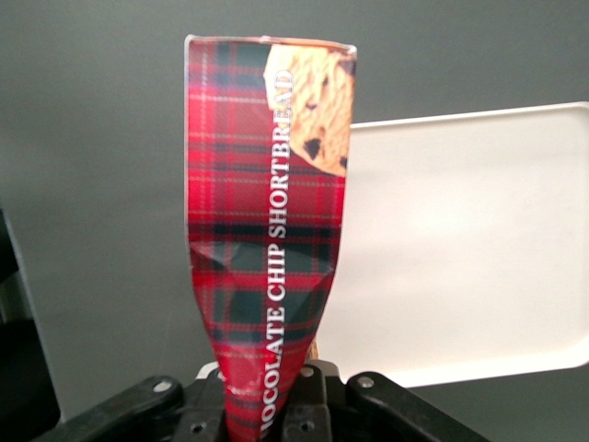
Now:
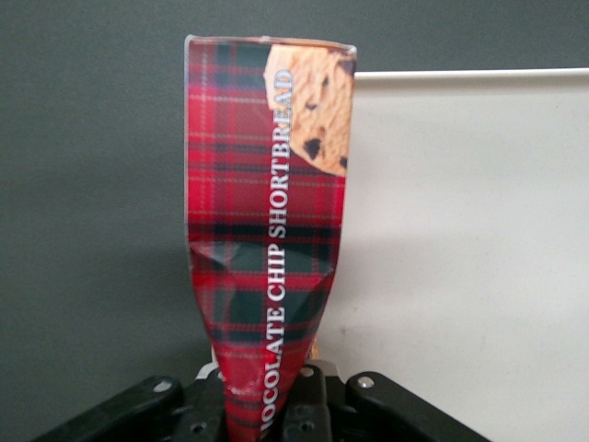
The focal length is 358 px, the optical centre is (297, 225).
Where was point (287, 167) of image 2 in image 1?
moved
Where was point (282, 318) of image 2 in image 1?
moved
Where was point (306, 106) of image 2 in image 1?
moved
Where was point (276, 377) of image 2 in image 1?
moved
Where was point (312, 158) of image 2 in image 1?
moved
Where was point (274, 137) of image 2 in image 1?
moved
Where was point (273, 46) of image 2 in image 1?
moved
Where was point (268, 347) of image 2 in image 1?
moved
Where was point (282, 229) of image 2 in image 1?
moved
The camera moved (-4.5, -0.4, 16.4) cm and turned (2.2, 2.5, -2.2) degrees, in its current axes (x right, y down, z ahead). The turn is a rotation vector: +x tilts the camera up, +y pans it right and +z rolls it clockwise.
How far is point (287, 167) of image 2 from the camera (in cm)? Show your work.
Same point in image 1: it moved, so can't triangulate
Depth by eye ≈ 8.3 cm
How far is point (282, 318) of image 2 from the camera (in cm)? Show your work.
Same point in image 1: it moved, so can't triangulate
Depth by eye ≈ 8.6 cm
